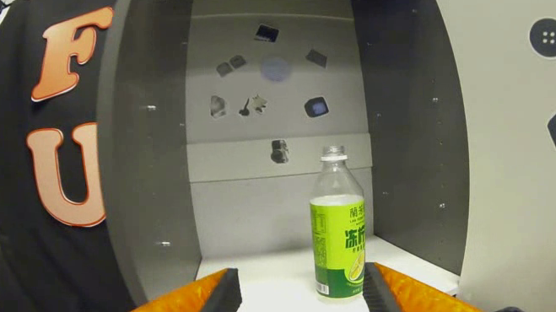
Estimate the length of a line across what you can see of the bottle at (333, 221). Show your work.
Real size ≈ 6.1 cm
Edge pixels: (311, 223), (366, 220)
Apparent size = √((366 − 311)² + (223 − 220)²) = 55 px
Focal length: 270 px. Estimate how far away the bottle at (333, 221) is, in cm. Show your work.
Distance = focal length × real size / apparent size = 270 × 6.1 / 55 = 29.9 cm
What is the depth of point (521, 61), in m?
0.178
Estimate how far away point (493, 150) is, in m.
0.227
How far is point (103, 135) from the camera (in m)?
0.175
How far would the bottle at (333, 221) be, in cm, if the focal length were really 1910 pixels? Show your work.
Distance = focal length × real size / apparent size = 1910 × 6.1 / 55 = 211.8 cm
